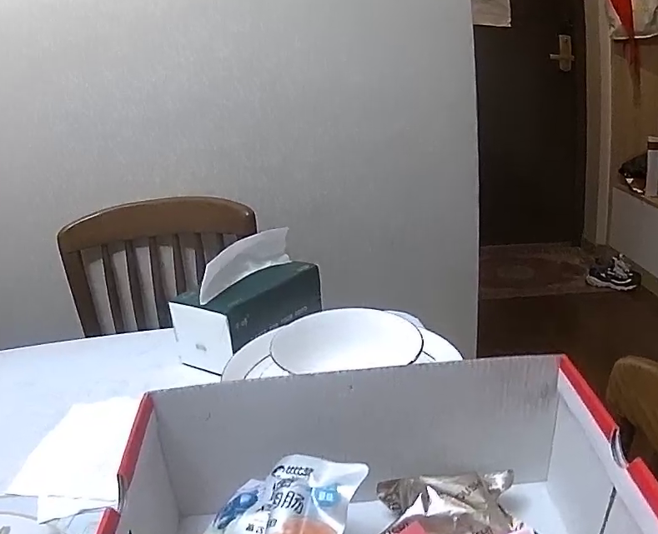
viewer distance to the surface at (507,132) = 294 cm
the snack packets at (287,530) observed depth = 31 cm
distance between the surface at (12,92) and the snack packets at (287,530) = 123 cm
